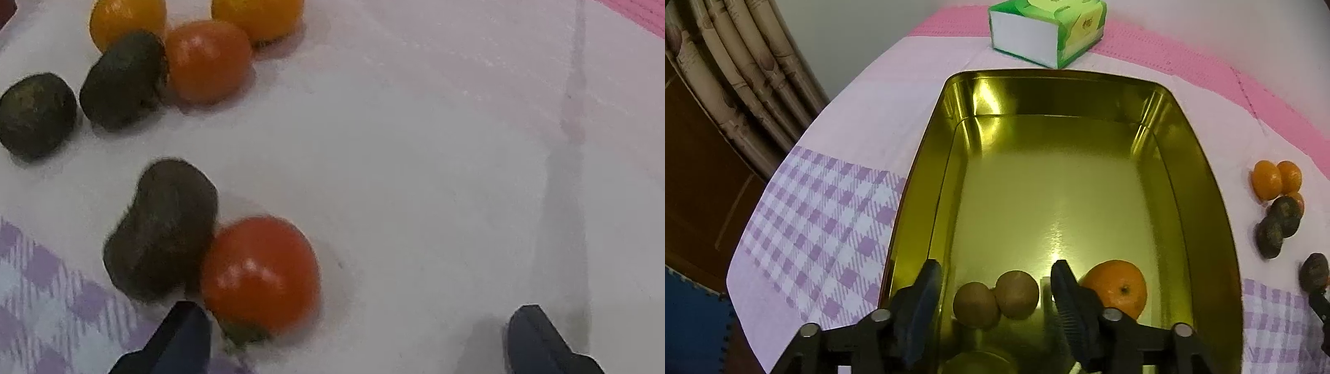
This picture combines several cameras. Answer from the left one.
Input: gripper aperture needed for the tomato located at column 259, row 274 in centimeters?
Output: For the tomato located at column 259, row 274, the width is 3.0 centimeters.
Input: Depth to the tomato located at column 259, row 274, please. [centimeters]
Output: The tomato located at column 259, row 274 lies at roughly 10.0 centimeters from the camera.
